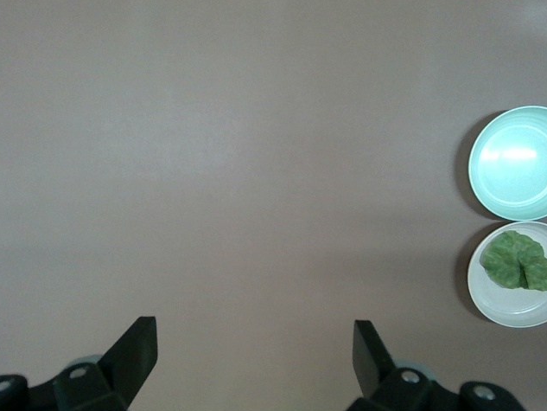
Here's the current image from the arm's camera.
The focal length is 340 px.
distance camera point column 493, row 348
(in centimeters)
approximately 62.9 centimeters

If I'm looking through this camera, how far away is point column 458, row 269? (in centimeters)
approximately 61.9 centimeters

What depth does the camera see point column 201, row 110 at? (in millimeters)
approximately 611 millimeters

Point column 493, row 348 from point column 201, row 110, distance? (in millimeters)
approximately 711 millimeters

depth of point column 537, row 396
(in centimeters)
approximately 63.4 centimeters

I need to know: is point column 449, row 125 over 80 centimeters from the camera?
no

